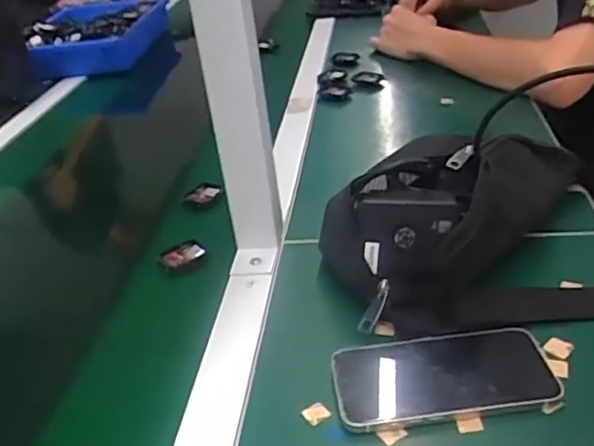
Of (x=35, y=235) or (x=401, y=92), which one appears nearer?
(x=401, y=92)

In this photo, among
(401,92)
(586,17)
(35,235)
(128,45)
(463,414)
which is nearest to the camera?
(463,414)

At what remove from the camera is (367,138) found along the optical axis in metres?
0.815

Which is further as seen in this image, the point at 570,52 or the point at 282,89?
the point at 282,89

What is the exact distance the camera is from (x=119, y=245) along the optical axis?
1947mm

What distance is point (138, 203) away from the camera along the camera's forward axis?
181.7 cm

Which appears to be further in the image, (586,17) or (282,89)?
(282,89)

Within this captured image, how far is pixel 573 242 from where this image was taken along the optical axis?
1.835ft

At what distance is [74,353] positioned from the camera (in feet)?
7.222

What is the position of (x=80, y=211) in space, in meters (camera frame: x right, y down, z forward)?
(-0.586, -0.032, 1.735)

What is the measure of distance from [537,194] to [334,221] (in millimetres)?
199

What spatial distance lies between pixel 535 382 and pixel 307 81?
43.51 inches

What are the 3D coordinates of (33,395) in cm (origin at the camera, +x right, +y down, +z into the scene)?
(-91.8, 60.1, 222.0)

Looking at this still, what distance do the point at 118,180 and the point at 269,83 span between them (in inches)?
23.29

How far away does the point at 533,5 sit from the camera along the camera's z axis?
1.390 m

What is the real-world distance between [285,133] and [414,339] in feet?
1.794

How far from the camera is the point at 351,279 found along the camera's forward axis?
0.506 m

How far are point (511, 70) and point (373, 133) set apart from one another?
0.239m

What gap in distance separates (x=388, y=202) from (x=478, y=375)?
0.142 meters

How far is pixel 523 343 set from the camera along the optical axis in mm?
453

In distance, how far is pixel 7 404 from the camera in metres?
2.202

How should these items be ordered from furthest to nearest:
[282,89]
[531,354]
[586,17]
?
[282,89] → [586,17] → [531,354]

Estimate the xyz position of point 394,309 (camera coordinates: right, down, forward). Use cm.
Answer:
(7.5, 6.6, 48.6)
